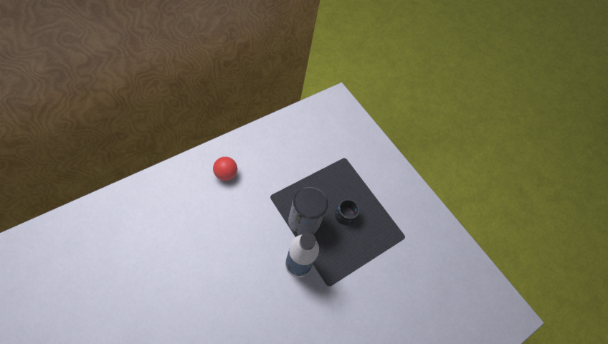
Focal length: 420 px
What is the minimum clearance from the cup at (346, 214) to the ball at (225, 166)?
248 mm
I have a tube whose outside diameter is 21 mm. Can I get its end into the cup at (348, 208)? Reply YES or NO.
YES
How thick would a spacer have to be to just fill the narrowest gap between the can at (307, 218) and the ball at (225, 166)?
155 mm
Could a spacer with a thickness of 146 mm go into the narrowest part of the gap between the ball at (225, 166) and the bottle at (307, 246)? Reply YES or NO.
YES
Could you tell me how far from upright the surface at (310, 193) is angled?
90 degrees
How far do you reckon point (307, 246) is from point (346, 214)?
233 mm
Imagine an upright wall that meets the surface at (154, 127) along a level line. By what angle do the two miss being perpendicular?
90 degrees
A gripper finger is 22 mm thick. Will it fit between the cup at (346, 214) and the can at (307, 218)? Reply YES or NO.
YES
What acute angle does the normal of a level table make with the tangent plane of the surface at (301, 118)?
90 degrees
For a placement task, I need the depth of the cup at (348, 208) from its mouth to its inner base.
35 mm
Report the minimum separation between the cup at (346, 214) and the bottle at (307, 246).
112 mm
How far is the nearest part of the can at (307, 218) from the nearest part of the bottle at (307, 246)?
36 mm
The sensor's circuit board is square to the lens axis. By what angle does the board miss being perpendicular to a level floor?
60 degrees
